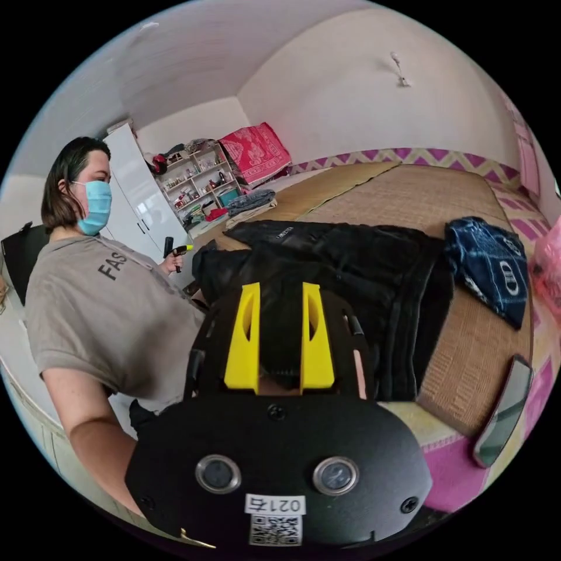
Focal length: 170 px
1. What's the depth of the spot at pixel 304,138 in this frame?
approximately 3.431 m
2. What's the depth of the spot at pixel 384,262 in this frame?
approximately 0.635 m
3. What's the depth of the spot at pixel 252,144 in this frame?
approximately 3.773 m
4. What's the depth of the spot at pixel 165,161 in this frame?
approximately 3.127 m
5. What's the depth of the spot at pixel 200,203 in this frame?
approximately 4.460 m
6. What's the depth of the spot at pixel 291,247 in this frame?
approximately 1.030 m
